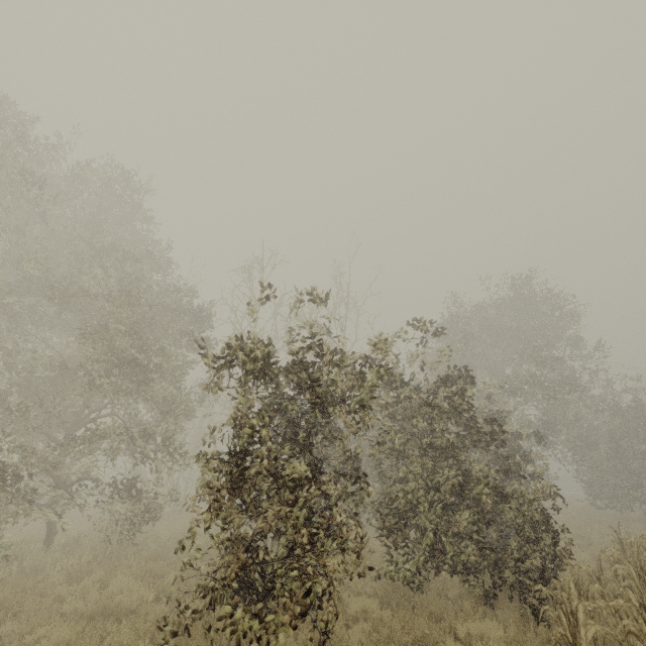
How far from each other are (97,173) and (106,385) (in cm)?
1067

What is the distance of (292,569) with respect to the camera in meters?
4.03

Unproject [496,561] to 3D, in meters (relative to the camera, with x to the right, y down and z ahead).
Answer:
(3.75, 5.17, 7.00)

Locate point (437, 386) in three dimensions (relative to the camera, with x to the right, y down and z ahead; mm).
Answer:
(2752, 1515, 7758)

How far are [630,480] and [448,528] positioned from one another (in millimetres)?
16646

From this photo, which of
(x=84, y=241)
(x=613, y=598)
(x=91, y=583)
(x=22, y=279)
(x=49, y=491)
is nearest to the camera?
(x=613, y=598)

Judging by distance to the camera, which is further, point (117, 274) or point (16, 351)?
point (117, 274)

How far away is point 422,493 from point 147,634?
5669 mm

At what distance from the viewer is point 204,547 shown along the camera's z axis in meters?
11.0

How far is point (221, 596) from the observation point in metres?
4.56

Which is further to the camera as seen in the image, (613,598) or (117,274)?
(117,274)

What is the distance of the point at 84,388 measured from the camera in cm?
985

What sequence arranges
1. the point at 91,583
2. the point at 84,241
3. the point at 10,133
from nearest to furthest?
1. the point at 91,583
2. the point at 10,133
3. the point at 84,241

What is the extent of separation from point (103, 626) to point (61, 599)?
7.16ft

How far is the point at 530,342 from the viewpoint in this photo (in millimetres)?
18016

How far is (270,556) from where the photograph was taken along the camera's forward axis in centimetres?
469

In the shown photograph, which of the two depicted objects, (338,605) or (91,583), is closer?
(338,605)

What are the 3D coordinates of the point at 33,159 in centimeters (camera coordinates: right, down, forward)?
(-1028, -579, 1148)

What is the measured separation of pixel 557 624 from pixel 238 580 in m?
4.54

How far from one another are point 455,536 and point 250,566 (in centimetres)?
602

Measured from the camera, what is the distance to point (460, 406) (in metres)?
7.17

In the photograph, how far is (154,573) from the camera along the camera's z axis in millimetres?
8758

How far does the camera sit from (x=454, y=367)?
7.93 metres
